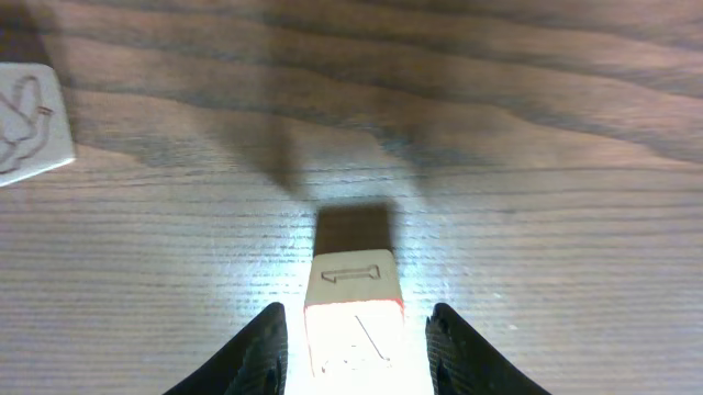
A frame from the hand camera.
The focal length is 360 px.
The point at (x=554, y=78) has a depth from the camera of 112 mm.
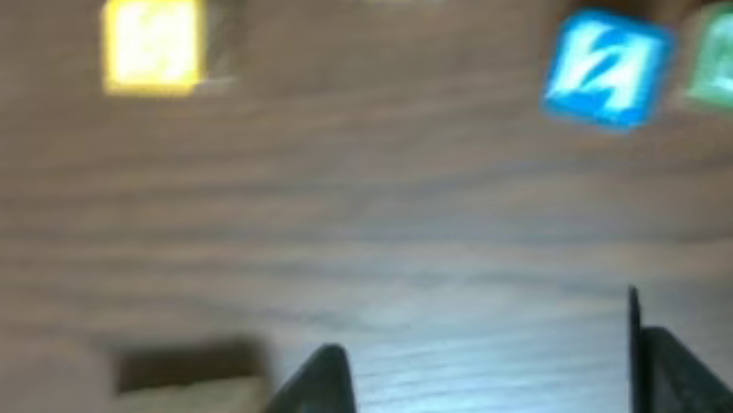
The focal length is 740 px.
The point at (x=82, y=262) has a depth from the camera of 296 mm.
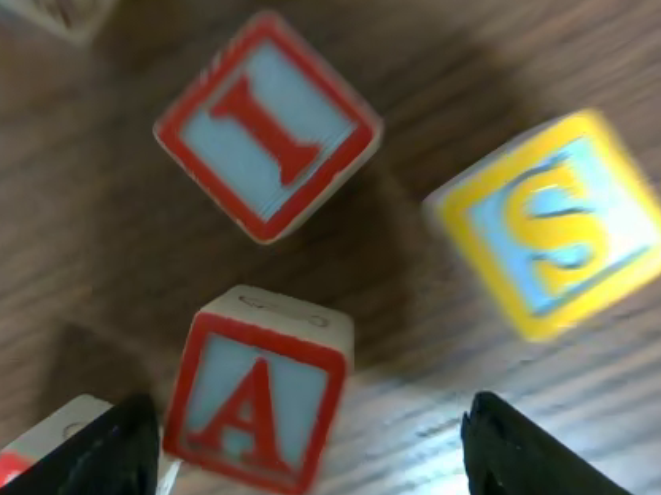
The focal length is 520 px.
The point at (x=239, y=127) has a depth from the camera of 89 mm.
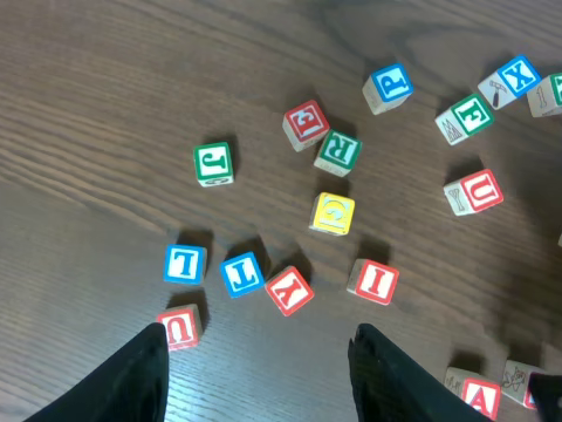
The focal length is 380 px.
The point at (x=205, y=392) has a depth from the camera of 329 mm.
